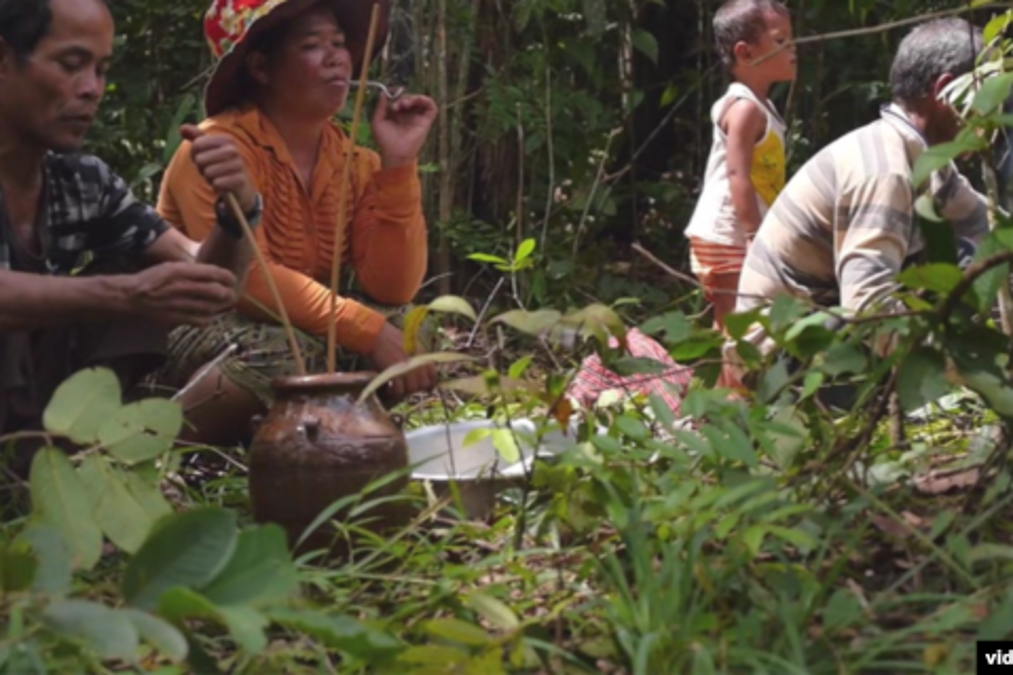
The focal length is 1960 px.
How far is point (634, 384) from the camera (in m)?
4.775
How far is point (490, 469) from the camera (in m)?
3.518
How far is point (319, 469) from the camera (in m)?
3.141
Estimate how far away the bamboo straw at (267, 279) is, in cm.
343.0
